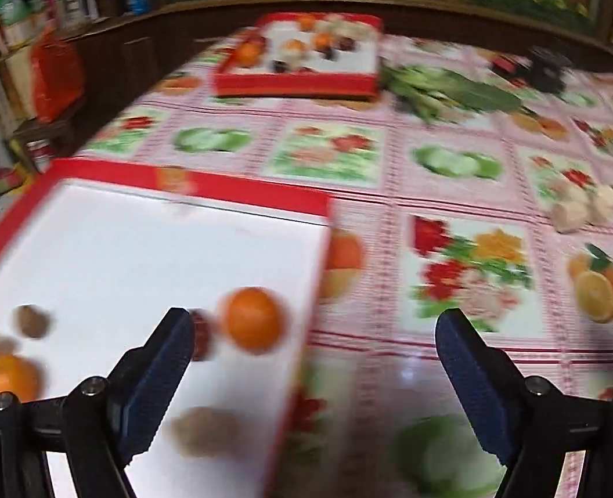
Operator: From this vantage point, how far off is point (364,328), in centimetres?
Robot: about 20 centimetres
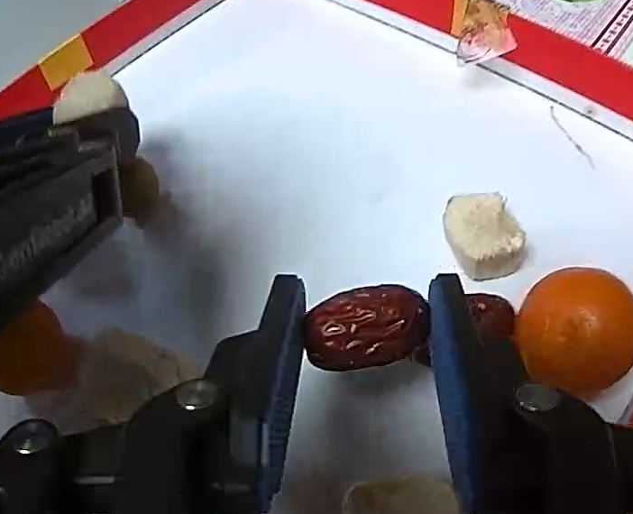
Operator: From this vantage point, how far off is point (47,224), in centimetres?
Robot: about 9 centimetres
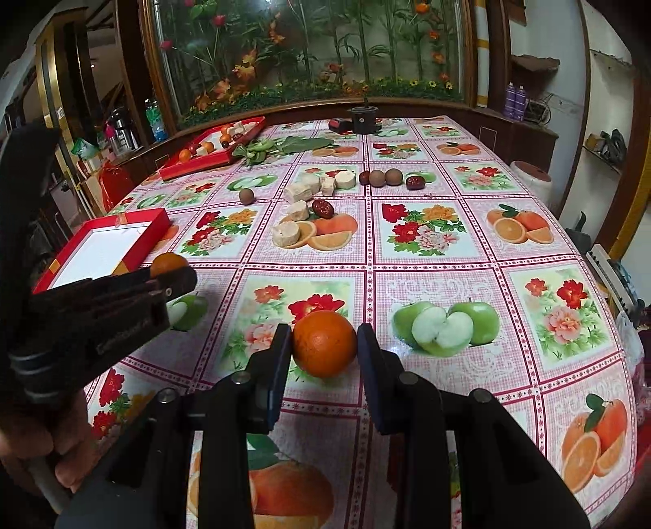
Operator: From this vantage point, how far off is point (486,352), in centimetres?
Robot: about 14 centimetres
